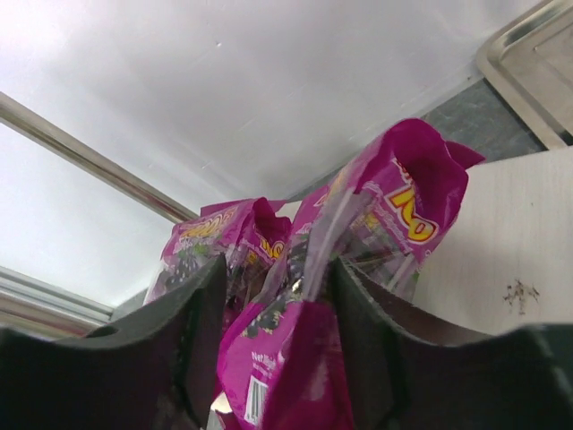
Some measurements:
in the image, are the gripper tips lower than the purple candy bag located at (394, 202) yes
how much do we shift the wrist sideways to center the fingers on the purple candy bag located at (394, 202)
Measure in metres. 0.048 m right
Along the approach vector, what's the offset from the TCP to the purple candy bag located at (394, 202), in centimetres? 1.9 cm
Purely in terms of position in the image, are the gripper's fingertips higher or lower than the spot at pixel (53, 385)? higher
